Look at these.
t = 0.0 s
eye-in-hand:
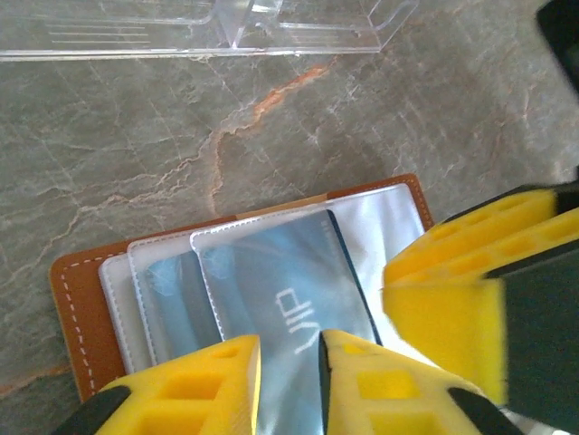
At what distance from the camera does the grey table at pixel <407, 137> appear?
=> 19.6 centimetres.
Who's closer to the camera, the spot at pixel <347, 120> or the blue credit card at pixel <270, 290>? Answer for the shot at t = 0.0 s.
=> The blue credit card at pixel <270, 290>.
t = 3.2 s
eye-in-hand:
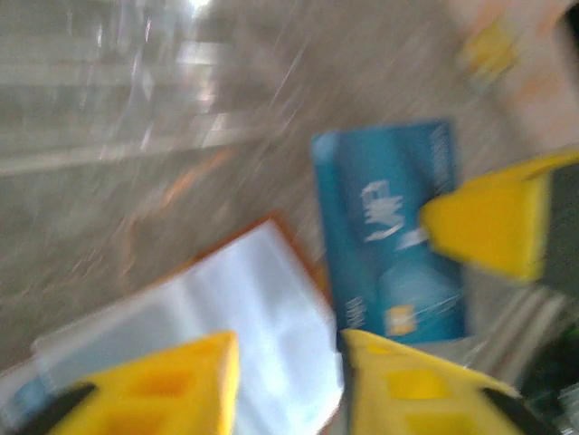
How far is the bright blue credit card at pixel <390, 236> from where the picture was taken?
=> 13.8 centimetres.
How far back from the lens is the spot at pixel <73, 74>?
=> 17.3 centimetres.
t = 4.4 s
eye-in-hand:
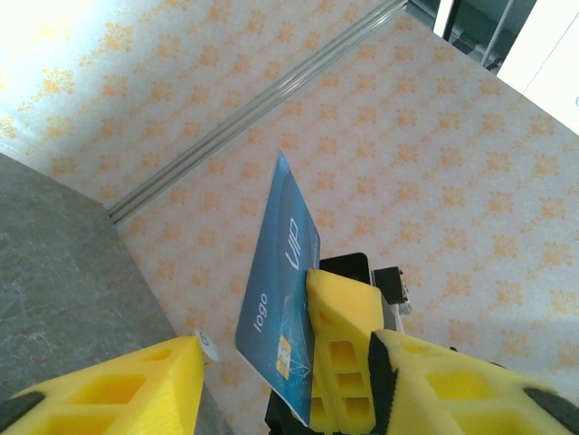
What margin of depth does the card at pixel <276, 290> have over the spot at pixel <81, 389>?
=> 4.1 centimetres.
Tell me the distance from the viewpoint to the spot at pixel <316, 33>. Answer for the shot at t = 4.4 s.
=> 86.2 centimetres.
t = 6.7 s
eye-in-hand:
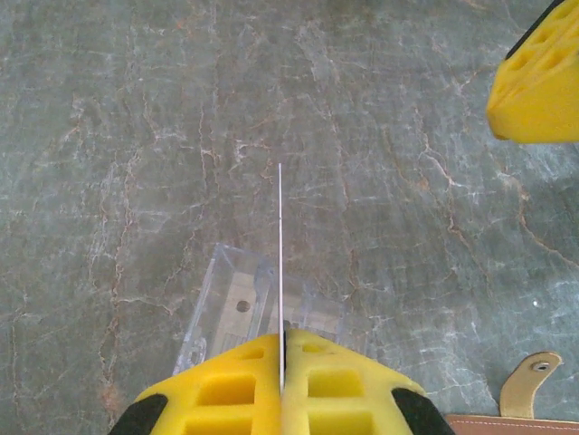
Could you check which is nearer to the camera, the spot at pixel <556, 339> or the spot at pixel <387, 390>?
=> The spot at pixel <387, 390>.
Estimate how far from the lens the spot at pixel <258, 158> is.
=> 31.2 centimetres.
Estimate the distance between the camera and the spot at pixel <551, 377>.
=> 24.6 centimetres.
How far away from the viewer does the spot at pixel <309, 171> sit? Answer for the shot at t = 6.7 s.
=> 30.9 centimetres.
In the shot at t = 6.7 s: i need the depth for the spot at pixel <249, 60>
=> 36.8 centimetres.
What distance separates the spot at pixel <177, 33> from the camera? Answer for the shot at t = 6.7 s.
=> 37.9 centimetres.
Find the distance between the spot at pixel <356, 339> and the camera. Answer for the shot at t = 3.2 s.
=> 8.6 centimetres.
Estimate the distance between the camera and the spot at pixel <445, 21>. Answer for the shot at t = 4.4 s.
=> 127.0 centimetres.
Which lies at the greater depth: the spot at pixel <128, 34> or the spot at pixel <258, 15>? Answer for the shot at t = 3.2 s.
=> The spot at pixel <258, 15>.
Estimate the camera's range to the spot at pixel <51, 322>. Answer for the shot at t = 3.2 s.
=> 13.2 centimetres.
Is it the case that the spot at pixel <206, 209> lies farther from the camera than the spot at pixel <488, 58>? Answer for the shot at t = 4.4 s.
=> No.
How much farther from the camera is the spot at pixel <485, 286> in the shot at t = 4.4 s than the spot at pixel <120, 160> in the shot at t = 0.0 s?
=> 59.5 centimetres.
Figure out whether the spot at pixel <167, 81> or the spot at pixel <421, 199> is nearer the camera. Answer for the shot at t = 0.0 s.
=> The spot at pixel <167, 81>.
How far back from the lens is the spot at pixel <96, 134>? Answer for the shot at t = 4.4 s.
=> 70.8 centimetres.
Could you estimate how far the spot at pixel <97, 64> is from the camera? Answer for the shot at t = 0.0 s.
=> 11.9 centimetres.
